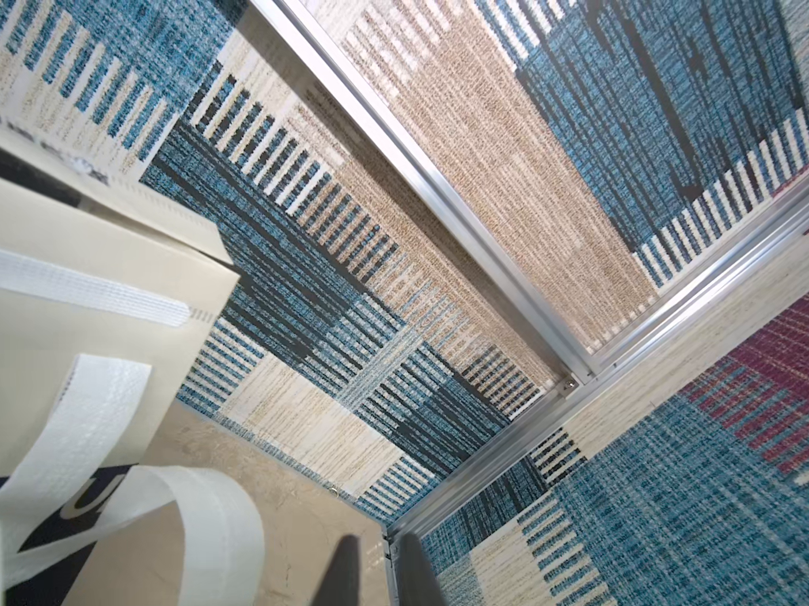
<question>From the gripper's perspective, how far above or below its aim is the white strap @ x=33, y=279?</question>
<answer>Up by 5.4 cm</answer>
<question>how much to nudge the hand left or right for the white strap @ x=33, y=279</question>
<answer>Left by 9.6 cm</answer>
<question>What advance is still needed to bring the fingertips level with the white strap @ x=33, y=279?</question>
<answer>3.9 cm</answer>
